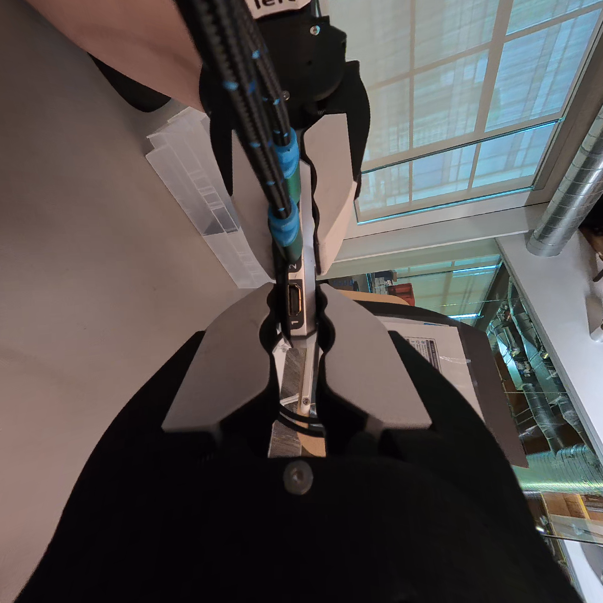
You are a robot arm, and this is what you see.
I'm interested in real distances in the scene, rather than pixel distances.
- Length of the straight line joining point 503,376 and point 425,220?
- Estimated: 3.48m.
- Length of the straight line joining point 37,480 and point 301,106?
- Estimated: 0.35m.
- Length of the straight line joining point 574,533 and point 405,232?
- Estimated: 3.44m.
